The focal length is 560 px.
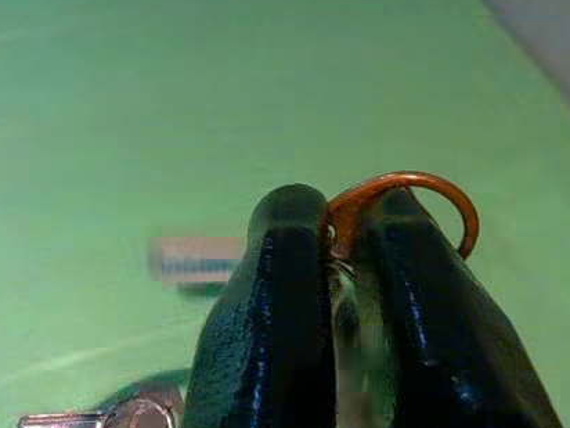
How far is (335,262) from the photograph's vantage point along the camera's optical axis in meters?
0.092

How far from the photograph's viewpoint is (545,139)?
0.860ft

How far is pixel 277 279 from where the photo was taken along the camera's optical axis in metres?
0.071

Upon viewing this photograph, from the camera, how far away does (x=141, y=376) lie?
0.607 ft

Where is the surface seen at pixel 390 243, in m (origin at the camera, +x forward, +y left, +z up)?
(0.078, -0.015, -0.004)

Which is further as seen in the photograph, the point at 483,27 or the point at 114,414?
the point at 483,27

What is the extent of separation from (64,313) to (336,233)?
0.133 meters

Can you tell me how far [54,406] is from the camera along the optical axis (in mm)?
179

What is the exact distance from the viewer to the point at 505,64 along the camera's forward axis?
28.7 cm

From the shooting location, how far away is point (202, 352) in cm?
7.1

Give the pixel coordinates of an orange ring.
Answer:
(408, 177)

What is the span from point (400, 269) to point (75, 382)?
0.144m

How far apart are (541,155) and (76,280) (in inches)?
8.16

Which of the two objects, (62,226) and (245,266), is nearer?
(245,266)

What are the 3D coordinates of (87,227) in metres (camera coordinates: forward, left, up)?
(0.212, 0.074, -0.005)

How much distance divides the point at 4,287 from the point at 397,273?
168mm

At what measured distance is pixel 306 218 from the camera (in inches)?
3.35

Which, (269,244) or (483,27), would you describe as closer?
(269,244)
